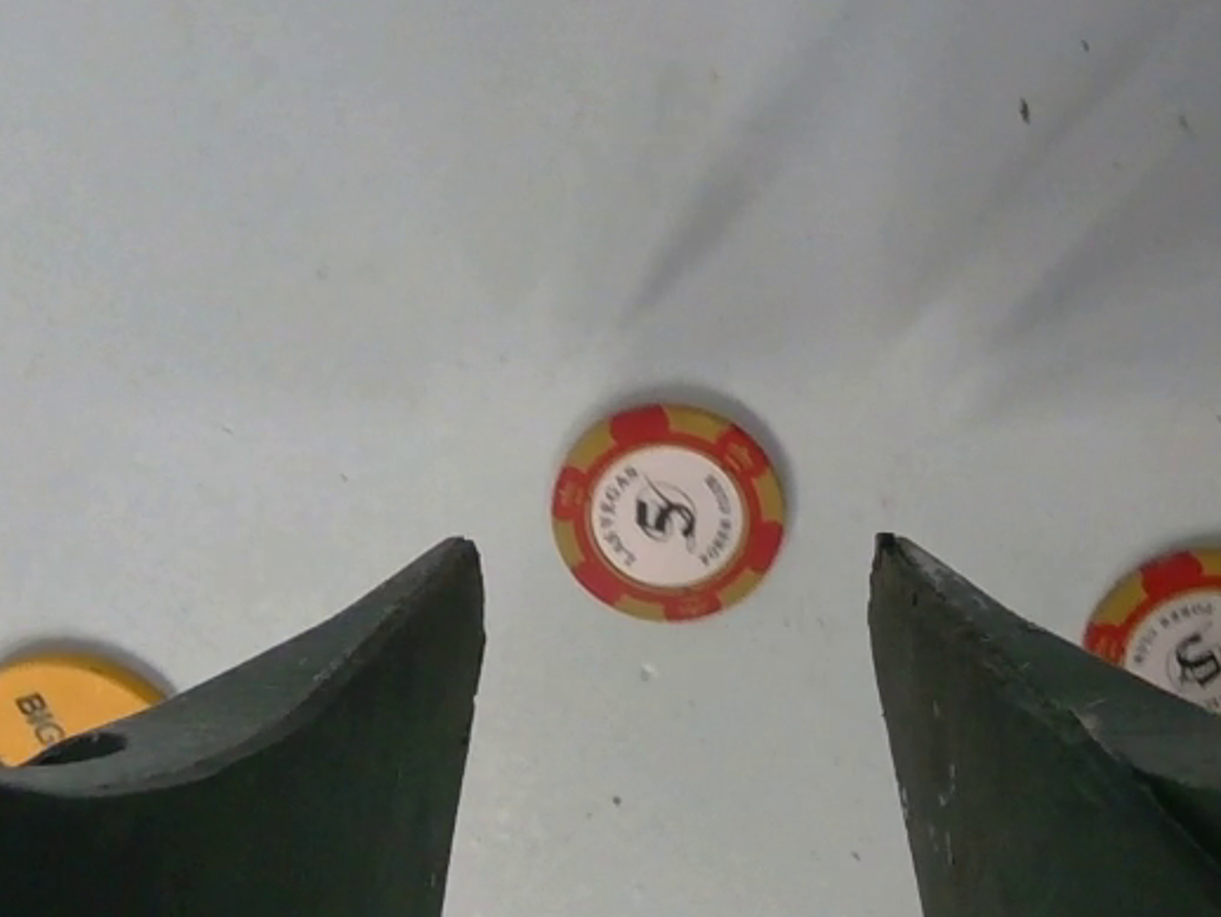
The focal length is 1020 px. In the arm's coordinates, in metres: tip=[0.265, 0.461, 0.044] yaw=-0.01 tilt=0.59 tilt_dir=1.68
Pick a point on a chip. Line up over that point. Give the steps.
Chip: pixel (665, 496)
Where the gripper would land: (686, 496)
Error right in the image ≈ -0.003 m
Error up in the image ≈ -0.001 m
Image right, in the arm's axes = (cos(yaw), sin(yaw)) = (cos(-0.01), sin(-0.01)) = (1.000, -0.010)
Image up, in the arm's axes = (-sin(yaw), cos(yaw)) = (0.010, 1.000)
Move = error right × image right + error up × image up = -0.003 × (1.000, -0.010) + (-0.001) × (0.010, 1.000) = (-0.003, -0.001) m
Goal = tip + move = (0.265, 0.461) + (-0.003, -0.001) = (0.262, 0.460) m
Distance to move = √((-0.003)² + (-0.001)²) = 0.003 m
Lined up before the move (within 0.02 m)? 0.003 < 0.02, so yes
